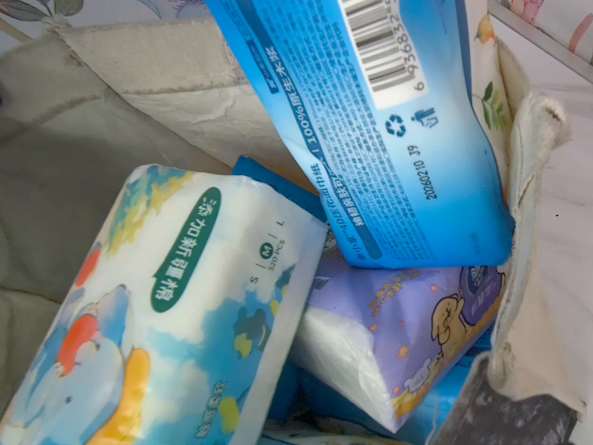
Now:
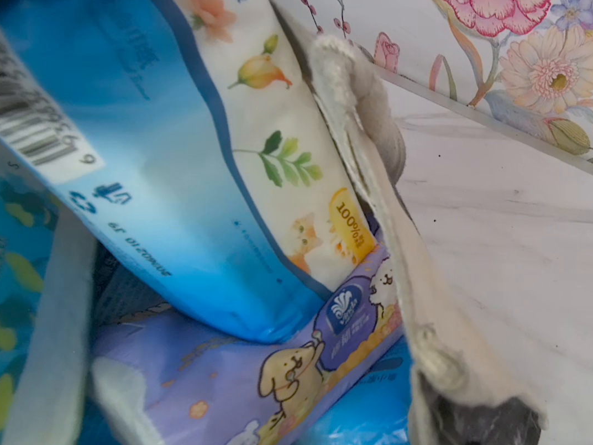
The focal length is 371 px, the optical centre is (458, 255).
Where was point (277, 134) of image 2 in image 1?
moved
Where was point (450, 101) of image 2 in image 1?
[588, 68]
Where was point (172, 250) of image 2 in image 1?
moved
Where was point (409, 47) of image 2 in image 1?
out of view
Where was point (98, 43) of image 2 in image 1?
moved
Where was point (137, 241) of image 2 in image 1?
moved
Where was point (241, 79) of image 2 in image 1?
moved
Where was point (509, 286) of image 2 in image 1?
out of view
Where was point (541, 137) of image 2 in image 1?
out of view
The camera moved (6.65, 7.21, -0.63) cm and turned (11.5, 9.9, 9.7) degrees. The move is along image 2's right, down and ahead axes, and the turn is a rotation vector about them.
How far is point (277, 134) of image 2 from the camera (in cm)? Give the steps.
Match in image 1: it moved, so can't triangulate
Estimated depth ≈ 13.1 cm
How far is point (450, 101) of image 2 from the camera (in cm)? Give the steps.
Match in image 1: (588, 68)
Lens distortion: small, but non-square pixels can throw off triangulation
Estimated depth ≈ 56.6 cm
